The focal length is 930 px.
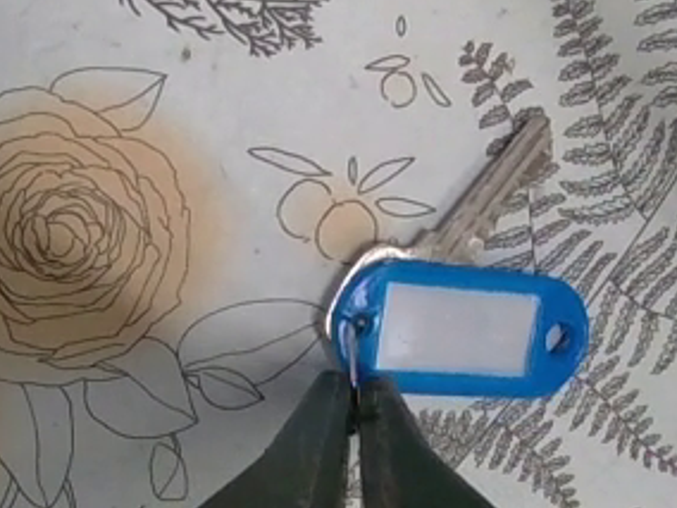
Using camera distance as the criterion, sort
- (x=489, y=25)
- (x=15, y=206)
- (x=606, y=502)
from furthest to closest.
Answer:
(x=606, y=502)
(x=489, y=25)
(x=15, y=206)

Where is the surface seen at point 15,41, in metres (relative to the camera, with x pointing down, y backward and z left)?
(-0.029, -0.129, 0.044)

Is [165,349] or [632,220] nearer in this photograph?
[165,349]

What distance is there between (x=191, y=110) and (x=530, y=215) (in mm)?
61

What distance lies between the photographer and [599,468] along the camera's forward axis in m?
0.17

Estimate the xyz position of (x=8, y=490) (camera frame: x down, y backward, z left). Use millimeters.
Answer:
(35, -137, 49)

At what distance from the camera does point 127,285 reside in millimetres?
139

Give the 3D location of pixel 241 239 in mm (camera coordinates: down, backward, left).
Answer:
(-2, -144, 15)

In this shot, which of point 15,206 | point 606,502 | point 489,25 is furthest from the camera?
point 606,502

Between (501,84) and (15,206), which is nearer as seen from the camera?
(15,206)

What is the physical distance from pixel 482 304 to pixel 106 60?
7.1 centimetres

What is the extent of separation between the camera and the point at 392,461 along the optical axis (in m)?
0.10

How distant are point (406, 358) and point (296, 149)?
0.04 m

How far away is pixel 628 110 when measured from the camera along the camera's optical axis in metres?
0.17

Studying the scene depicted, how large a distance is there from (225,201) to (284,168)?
0.035 feet

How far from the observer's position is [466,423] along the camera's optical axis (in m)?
0.16

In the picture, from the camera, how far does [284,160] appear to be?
0.14 metres

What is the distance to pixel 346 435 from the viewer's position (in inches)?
4.95

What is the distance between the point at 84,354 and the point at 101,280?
0.037 feet

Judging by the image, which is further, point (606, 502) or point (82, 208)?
point (606, 502)

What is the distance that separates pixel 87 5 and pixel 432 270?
6.6cm

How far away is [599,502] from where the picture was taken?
17.5 centimetres

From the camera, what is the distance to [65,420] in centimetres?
13.8
